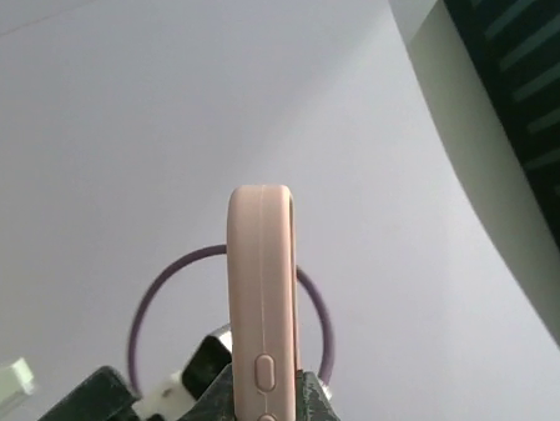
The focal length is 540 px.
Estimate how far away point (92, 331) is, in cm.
80.1
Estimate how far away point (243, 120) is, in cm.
87.8
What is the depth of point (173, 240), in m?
0.84
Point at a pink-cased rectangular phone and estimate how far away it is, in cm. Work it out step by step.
Location: (260, 231)
Endpoints: (235, 386), (295, 384)
Apparent size = sqrt((295 - 235)^2 + (386 - 384)^2) = 60 px
Real size ≈ 1.2 cm
Depth = focal length * real size / apparent size = 540 * 1.2 / 60 = 10.8 cm
